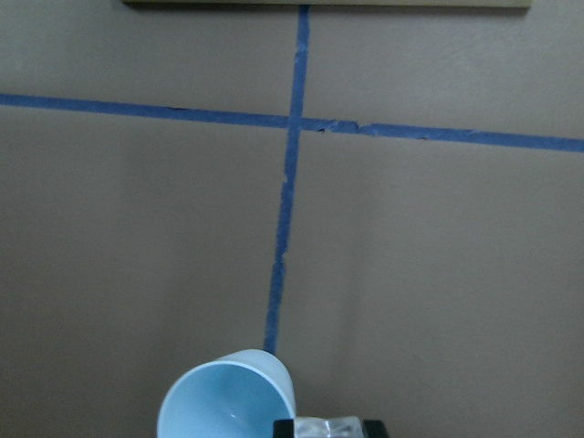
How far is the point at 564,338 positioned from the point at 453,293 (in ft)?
0.268

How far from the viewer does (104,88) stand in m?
0.343

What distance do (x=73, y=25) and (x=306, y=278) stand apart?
0.285 meters

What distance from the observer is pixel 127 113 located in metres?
0.339

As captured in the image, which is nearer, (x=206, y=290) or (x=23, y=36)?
(x=206, y=290)

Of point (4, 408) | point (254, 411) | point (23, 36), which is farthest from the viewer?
point (23, 36)

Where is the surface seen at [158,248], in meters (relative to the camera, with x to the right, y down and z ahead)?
(-0.104, 0.024, 0.327)

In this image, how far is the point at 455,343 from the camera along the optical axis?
302 mm

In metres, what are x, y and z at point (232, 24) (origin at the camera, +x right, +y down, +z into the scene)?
(-0.049, -0.156, 0.339)

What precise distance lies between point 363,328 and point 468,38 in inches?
9.18

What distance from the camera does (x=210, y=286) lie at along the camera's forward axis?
320mm

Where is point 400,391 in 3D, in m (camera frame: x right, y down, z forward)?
(0.077, 0.124, 0.302)

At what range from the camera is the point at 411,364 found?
0.995ft

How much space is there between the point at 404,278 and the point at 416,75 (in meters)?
0.155

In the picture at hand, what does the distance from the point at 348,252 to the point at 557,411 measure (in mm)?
182

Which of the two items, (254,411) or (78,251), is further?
(78,251)

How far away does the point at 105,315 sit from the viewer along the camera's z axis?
1.066 ft

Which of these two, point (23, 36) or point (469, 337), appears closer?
point (469, 337)

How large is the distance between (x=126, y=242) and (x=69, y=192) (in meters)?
0.063

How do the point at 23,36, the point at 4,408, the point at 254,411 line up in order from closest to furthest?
the point at 254,411 < the point at 4,408 < the point at 23,36

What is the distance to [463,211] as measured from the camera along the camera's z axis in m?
0.310

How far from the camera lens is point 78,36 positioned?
0.350 m

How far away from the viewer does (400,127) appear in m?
0.320
